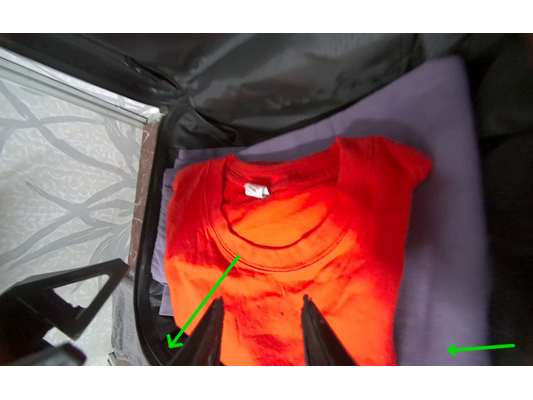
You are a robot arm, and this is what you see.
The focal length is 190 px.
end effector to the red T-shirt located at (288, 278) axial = 62 millimeters
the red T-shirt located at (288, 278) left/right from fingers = right by 28 millimeters
